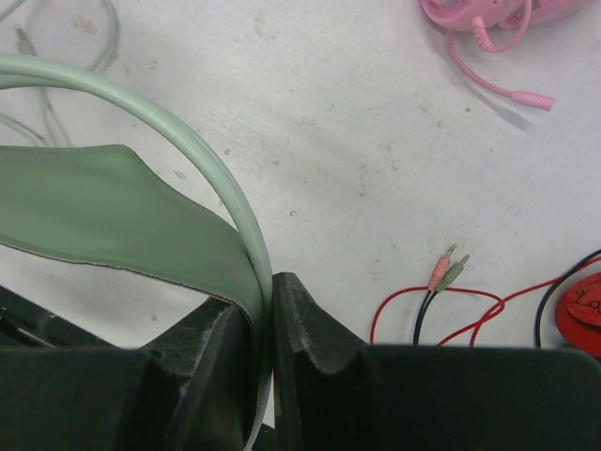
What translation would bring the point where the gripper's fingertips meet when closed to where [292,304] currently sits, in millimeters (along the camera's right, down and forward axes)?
(13, 2, -47)

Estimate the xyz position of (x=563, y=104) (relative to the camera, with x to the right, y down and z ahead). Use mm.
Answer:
(244, -112, 395)

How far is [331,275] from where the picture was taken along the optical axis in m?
0.368

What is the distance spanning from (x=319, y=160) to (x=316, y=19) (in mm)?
122

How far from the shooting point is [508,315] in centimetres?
39.6

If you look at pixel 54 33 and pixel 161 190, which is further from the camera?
pixel 54 33

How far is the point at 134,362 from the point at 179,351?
0.042m

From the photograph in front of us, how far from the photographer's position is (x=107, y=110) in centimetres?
33.1

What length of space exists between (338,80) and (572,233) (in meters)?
0.264

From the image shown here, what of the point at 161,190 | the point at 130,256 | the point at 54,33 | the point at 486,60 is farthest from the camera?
the point at 486,60

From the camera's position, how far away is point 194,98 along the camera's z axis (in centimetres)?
34.2

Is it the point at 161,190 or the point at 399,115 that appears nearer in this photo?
the point at 161,190

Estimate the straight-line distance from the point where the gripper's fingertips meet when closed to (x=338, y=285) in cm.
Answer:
22.9

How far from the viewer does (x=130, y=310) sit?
342 mm

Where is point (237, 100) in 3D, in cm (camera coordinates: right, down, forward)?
(-5.5, -10.8, 34.8)

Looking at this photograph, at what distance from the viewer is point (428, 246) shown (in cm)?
38.1

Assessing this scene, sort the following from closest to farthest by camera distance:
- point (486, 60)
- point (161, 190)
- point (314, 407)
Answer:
1. point (314, 407)
2. point (161, 190)
3. point (486, 60)

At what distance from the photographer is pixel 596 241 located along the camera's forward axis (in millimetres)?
407

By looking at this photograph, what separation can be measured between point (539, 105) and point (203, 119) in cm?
27.8

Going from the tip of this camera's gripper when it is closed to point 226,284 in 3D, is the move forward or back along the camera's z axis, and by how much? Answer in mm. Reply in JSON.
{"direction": "back", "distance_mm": 42}

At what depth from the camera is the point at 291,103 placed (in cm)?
35.5

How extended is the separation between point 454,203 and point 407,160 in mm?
60

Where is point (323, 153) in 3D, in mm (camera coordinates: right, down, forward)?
(19, -63, 362)

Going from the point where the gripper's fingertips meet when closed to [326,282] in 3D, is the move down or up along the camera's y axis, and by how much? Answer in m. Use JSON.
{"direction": "down", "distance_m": 0.033}

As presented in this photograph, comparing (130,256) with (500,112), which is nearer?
(130,256)

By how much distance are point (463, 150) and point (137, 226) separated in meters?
0.343

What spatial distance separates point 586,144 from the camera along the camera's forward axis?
1.313ft
